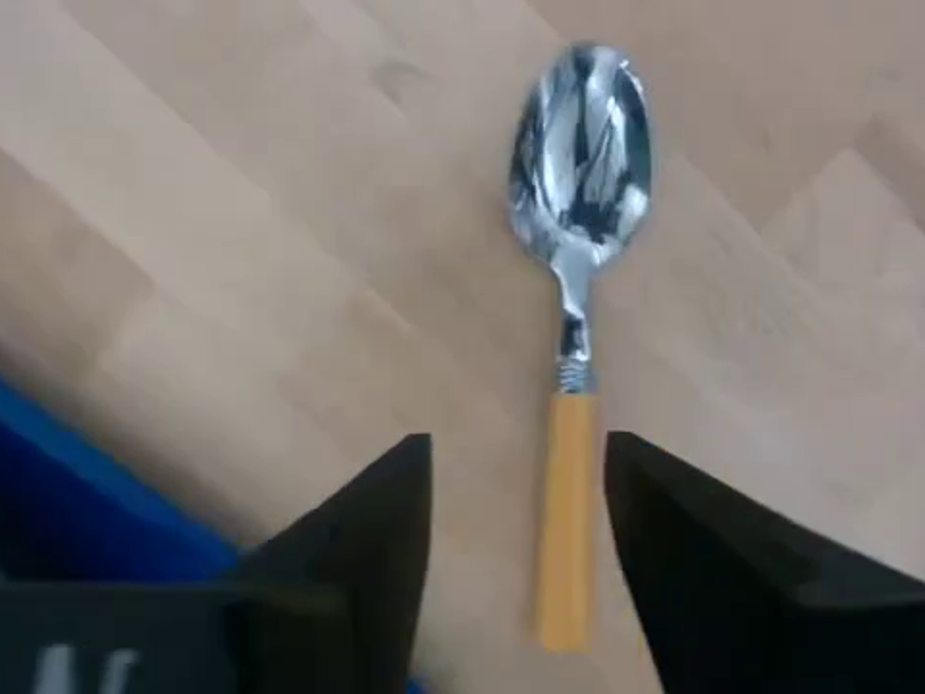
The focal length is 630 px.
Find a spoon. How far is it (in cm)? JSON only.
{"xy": [579, 290], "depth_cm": 18.7}
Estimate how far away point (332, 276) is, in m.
0.195
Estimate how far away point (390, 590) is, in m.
0.072
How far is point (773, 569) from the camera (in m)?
0.061
